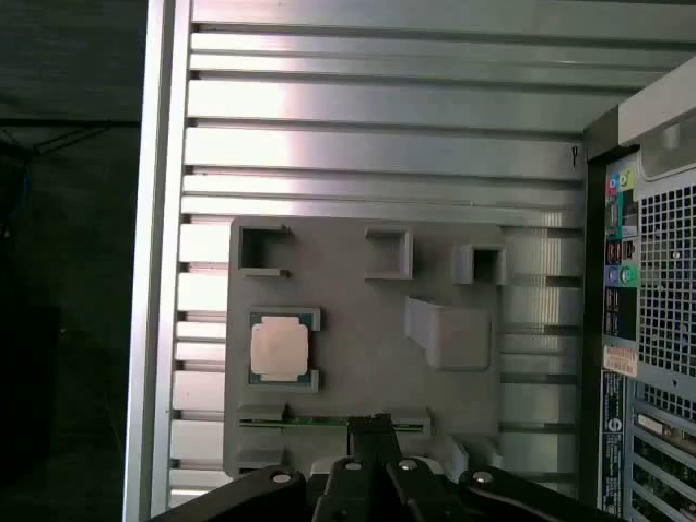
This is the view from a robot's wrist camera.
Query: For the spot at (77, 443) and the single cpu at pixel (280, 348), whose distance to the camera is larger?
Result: spot at (77, 443)
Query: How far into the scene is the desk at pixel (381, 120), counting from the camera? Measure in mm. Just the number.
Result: 357
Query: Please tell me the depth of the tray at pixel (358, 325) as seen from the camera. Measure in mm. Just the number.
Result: 343
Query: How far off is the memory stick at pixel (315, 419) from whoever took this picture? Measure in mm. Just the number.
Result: 331
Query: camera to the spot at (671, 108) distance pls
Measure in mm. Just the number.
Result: 253
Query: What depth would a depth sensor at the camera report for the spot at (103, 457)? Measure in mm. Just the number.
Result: 1160
